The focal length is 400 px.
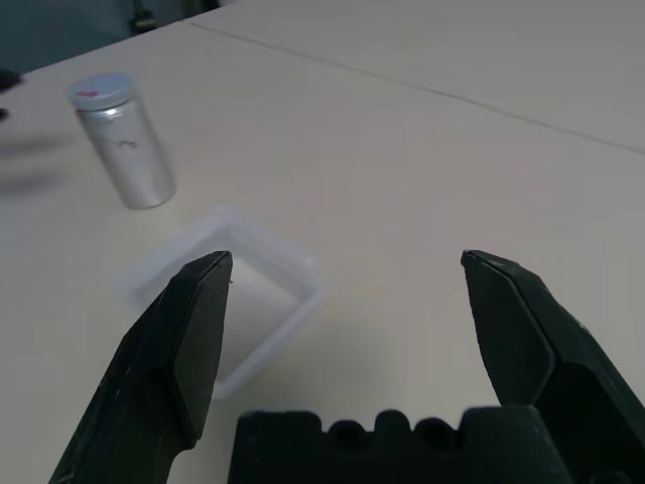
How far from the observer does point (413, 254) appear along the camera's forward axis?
32.4 centimetres

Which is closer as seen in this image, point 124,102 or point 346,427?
point 346,427

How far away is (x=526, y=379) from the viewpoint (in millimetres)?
85

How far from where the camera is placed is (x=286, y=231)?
34.9 centimetres

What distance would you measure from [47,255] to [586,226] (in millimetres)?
470

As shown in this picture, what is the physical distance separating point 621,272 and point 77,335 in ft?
1.332

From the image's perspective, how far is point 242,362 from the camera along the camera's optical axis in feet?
0.844

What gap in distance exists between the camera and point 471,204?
14.36 inches

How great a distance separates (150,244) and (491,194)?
31.7cm

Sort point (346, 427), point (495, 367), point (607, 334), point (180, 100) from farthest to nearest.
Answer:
point (180, 100) > point (607, 334) > point (495, 367) > point (346, 427)

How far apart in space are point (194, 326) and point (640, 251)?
1.183 feet

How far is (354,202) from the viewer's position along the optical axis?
37.8 cm

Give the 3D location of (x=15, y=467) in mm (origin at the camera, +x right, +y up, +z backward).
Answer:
(-168, -127, -223)

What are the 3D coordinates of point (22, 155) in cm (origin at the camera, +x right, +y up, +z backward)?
(-36.0, 10.6, -48.7)

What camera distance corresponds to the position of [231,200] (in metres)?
0.392

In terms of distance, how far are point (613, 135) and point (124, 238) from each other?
0.521m

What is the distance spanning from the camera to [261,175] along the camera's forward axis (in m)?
0.419

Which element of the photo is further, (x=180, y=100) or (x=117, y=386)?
(x=180, y=100)

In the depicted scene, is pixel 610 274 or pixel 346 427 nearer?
pixel 346 427

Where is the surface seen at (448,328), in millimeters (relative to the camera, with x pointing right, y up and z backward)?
(91, -59, -271)

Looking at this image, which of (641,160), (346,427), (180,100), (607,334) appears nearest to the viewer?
(346,427)

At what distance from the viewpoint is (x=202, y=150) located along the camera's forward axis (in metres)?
0.463

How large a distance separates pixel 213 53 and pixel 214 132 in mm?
296
